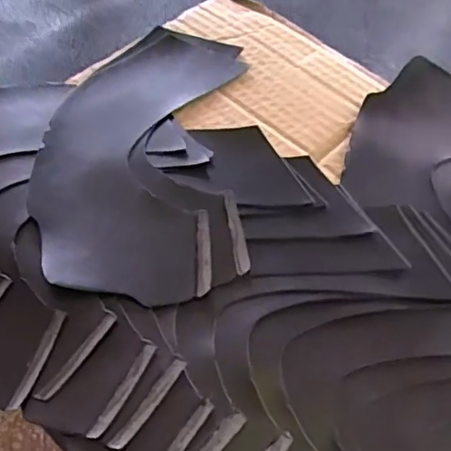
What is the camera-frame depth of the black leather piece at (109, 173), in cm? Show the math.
Opposite edges: (158, 27), (158, 306)
Real size across the view ≈ 15.6 cm
Size in pixels = 306 − 27 = 279 px
Focal length ≈ 580 px
Depth = focal length × real size / size in pixels = 580 × 15.6 / 279 = 32.4 cm
